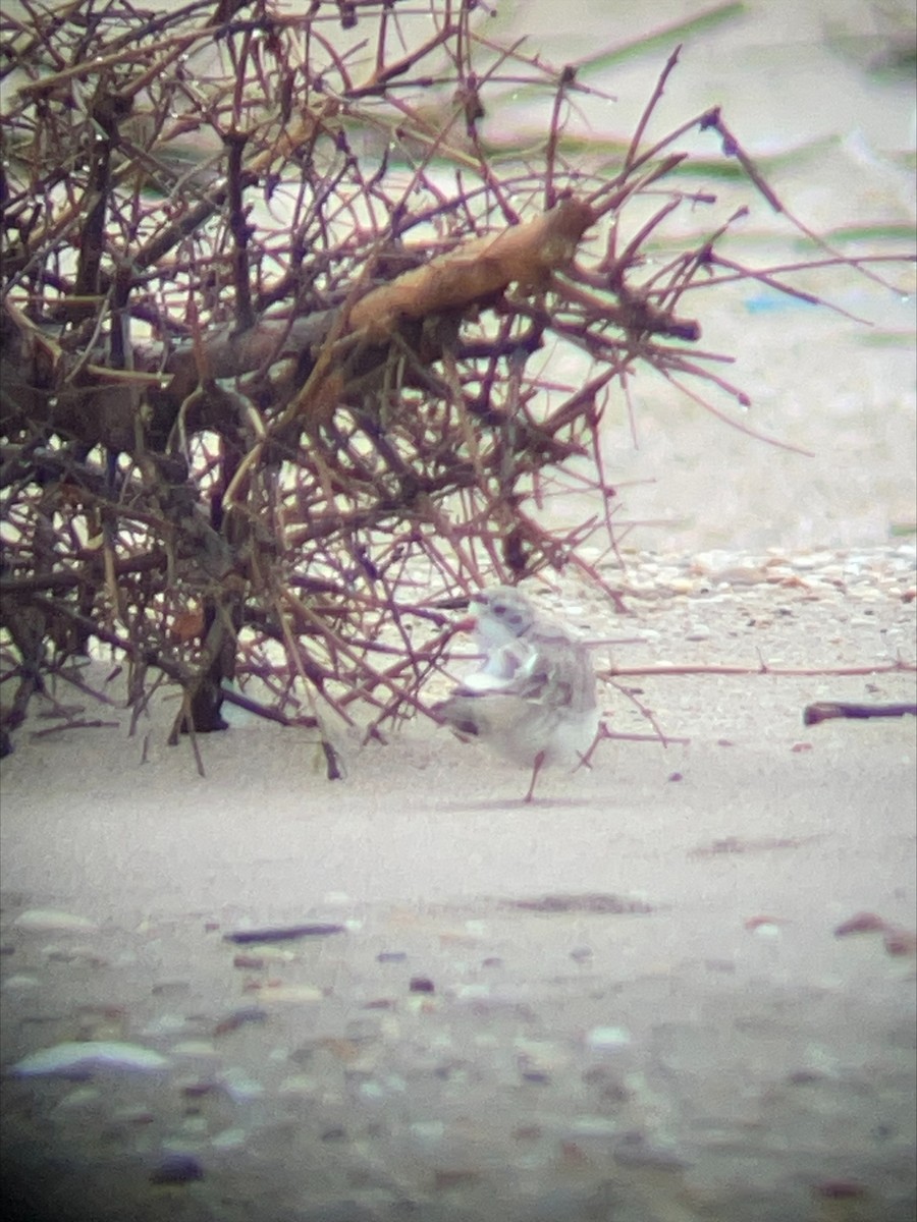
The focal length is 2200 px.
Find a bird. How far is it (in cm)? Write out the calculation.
Position in the image: (525, 685)
Endpoints: (490, 588), (551, 764)
Size in pixels = sqrt((551 - 490)^2 + (764 - 588)^2) = 186 px
Real size: about 11.5 cm
Depth = focal length * real size / size in pixels = 2200 * 11.5 / 186 = 136.0 cm
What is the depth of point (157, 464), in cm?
136.7
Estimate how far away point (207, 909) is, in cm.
97.6
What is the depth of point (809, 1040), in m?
0.82
